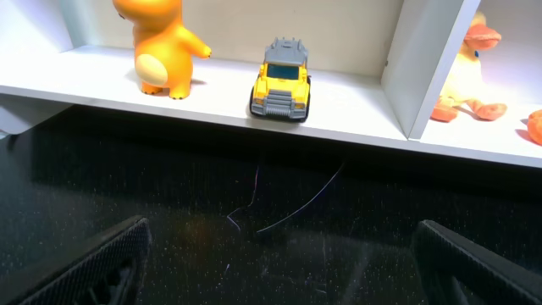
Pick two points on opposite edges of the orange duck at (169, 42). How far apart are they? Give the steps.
True span ~ 7.2 cm
Endpoints: (133, 54), (194, 34)
Apparent span = sqrt((194 - 133)**2 + (54 - 34)**2) = 64 px
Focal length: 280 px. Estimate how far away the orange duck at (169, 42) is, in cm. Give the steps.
Distance from the camera = focal length * true span / apparent span = 280 * 7.2 / 64 = 31.5 cm
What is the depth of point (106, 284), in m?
0.078
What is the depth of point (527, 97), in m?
0.384
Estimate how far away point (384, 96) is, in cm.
37.7
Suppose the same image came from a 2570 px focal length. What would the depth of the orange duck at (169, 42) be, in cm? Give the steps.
Distance from the camera = focal length * true span / apparent span = 2570 * 7.2 / 64 = 289.1 cm
